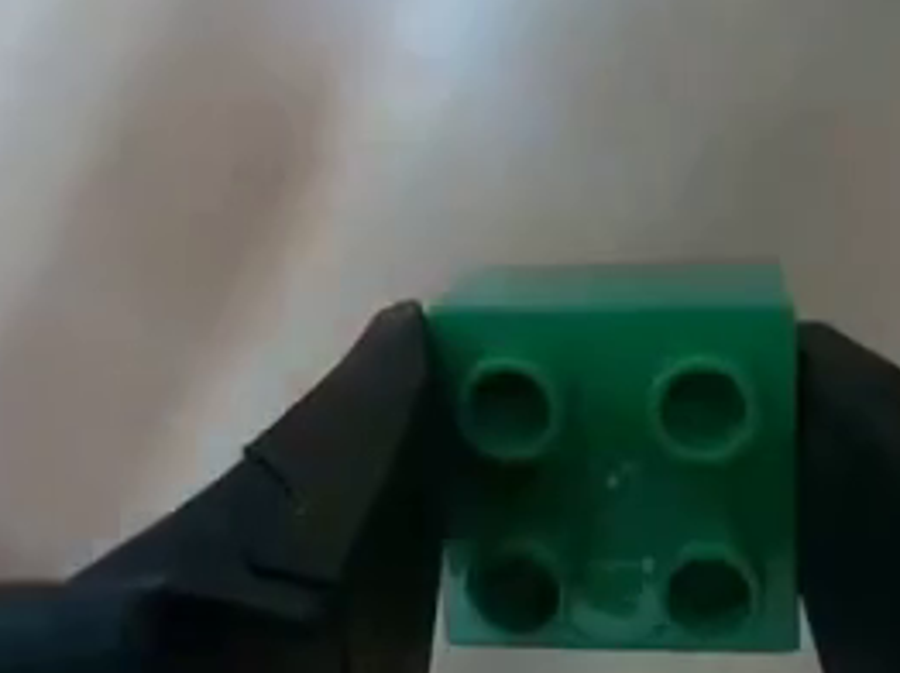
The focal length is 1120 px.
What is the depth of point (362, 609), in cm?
6.4
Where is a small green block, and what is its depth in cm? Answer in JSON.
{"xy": [616, 503], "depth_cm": 9.3}
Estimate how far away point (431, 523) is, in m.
0.084
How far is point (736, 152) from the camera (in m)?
0.148
